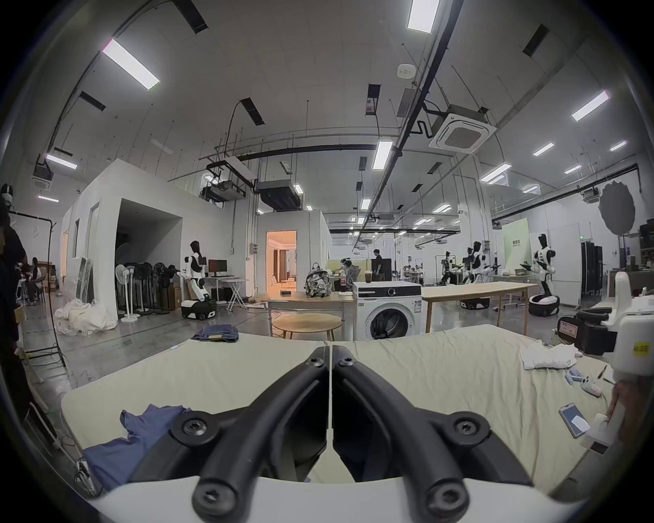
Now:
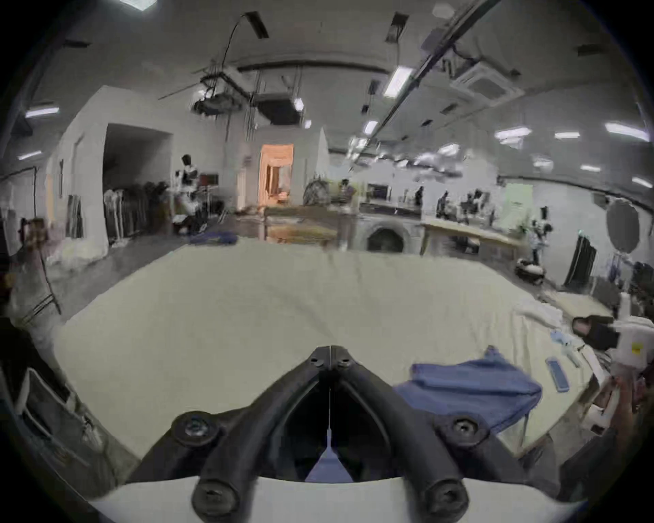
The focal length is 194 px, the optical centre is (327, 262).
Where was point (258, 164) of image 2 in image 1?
[264, 250]
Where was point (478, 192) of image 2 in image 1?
[477, 244]
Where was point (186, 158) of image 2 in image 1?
[195, 244]
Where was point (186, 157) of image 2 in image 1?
[195, 244]
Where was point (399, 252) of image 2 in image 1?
[404, 332]
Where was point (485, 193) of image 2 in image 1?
[484, 242]
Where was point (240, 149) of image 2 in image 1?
[247, 235]
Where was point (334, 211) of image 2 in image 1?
[335, 300]
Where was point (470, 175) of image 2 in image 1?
[467, 228]
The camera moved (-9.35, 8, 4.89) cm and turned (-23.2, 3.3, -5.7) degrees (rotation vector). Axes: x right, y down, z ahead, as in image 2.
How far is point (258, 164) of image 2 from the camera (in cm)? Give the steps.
Match in image 1: (264, 250)
Lens distortion: too large to triangulate
Depth ≈ 582.5 cm
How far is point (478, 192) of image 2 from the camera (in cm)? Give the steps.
Match in image 1: (477, 244)
Lens distortion: too large to triangulate
Depth ≈ 341.8 cm
